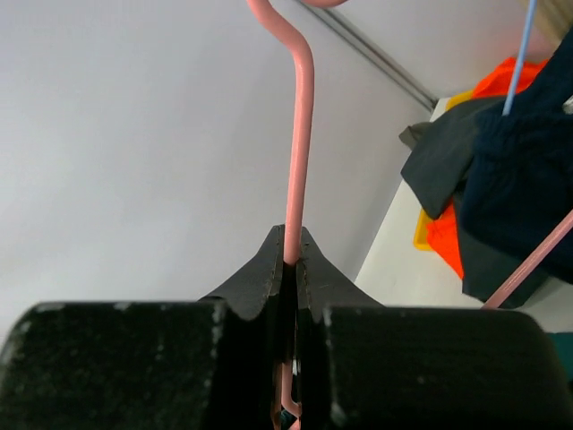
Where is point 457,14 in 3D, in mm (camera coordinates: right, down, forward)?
(276, -317, 601)

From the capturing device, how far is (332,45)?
83.2cm

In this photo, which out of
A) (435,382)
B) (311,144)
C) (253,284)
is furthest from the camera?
(311,144)

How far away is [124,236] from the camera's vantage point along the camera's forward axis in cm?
68.9

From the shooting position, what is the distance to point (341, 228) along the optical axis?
35.94 inches

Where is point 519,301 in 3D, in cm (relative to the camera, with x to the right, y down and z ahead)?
(35.2, 15.5, 54.1)

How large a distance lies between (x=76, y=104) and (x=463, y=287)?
75.8 cm

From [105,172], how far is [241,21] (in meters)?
0.408

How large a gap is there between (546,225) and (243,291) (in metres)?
0.317

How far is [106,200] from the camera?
26.23 inches

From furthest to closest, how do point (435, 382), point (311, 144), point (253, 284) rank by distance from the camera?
point (311, 144) > point (253, 284) > point (435, 382)

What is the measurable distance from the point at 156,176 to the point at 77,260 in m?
0.218

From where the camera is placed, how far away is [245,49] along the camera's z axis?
744mm

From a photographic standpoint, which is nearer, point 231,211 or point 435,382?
point 435,382

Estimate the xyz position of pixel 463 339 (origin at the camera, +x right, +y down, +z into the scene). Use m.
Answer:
(0.018, 0.014, 0.036)

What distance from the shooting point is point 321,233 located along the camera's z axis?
2.917 feet

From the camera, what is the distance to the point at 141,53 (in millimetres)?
658

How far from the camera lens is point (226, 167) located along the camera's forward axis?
0.760 metres

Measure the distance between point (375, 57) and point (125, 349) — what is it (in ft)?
2.943

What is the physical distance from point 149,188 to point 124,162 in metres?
0.068

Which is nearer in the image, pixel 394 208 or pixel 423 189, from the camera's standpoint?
pixel 423 189

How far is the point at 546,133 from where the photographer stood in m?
0.268

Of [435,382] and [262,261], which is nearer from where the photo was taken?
[435,382]
